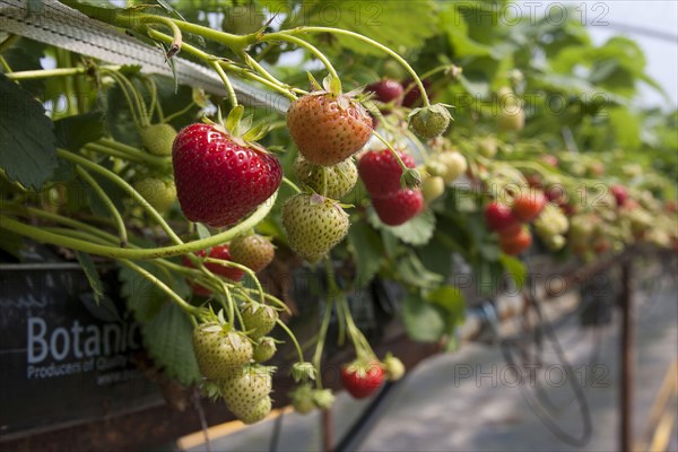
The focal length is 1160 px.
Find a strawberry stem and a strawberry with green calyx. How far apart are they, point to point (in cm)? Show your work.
Strawberry stem: pixel (368, 42), depth ~ 42.5 cm
Strawberry with green calyx: pixel (223, 171), depth ~ 43.2 cm
Offset across the image ~ 7.2 cm
Depth offset = 43.2 - 42.5 = 0.7 cm
Straight-line distance = sqrt(offset across the image**2 + depth offset**2) = sqrt(7.2**2 + 0.7**2) = 7.2 cm
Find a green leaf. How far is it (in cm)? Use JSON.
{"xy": [172, 344], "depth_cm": 58.4}
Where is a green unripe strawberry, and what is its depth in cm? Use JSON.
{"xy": [313, 225], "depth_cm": 44.9}
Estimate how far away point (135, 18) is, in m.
0.434
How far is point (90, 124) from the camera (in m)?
0.533
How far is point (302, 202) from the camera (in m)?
0.454
